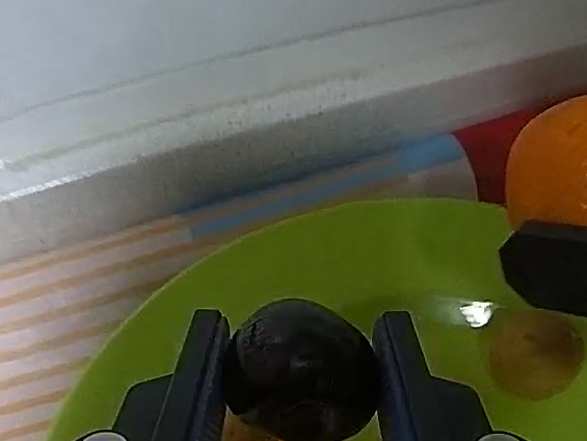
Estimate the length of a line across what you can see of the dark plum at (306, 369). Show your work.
Real size ≈ 2.3 cm
Edges: (273, 436), (335, 312)
Size in pixels = √((335 - 273)² + (436 - 312)²) = 139 px
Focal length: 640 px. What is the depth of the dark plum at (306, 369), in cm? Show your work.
Depth = focal length · real size / size in pixels = 640 · 2.3 / 139 = 10.6 cm
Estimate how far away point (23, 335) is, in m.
0.186
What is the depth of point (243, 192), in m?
0.219
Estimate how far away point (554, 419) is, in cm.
17.0
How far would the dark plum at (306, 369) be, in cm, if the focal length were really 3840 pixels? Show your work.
Depth = focal length · real size / size in pixels = 3840 · 2.3 / 139 = 63.5 cm
